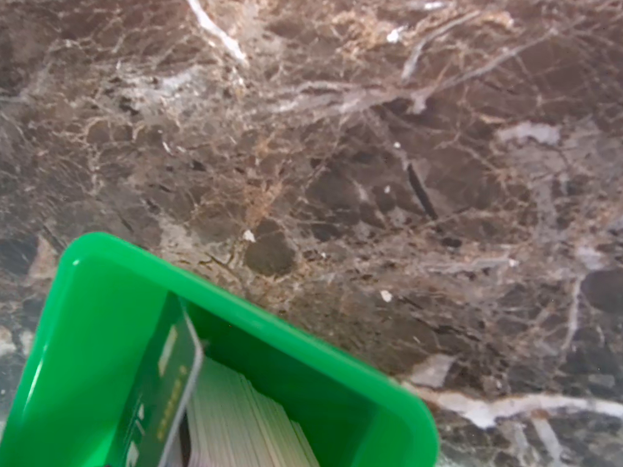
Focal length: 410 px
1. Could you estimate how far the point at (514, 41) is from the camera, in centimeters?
Its depth is about 11.8 cm.
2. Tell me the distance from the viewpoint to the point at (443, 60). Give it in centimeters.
Approximately 12.1 cm.
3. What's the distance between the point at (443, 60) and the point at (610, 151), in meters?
I get 0.050 m.
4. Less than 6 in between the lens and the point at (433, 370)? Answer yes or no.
yes
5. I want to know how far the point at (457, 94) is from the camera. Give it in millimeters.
Roughly 120 mm from the viewpoint.
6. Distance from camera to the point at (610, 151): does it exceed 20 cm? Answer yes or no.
no
